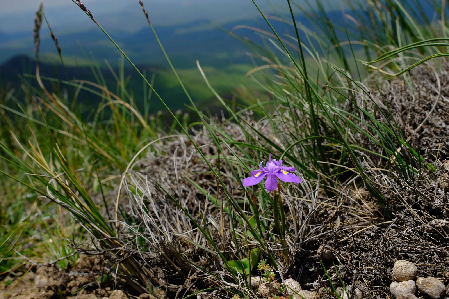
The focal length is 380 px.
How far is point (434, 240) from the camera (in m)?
0.264
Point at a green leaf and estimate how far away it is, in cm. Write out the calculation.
Location: (246, 262)
Edges: (232, 268), (260, 254)
Apparent size = √((260 − 232)² + (268 − 254)²) = 31 px
Real size ≈ 2.4 cm
Depth = focal length × real size / apparent size = 380 × 2.4 / 31 = 29.4 cm
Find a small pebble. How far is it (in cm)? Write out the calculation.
Location: (404, 271)
Edges: (393, 271), (417, 270)
Apparent size = √((417 − 393)² + (271 − 270)²) = 24 px
Real size ≈ 1.6 cm
Depth = focal length × real size / apparent size = 380 × 1.6 / 24 = 25.3 cm
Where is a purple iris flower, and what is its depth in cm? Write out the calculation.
Location: (271, 175)
Edges: (243, 179), (294, 170)
Apparent size = √((294 − 243)² + (179 − 170)²) = 52 px
Real size ≈ 3.4 cm
Depth = focal length × real size / apparent size = 380 × 3.4 / 52 = 24.8 cm
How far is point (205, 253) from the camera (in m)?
0.309
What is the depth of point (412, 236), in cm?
26.4
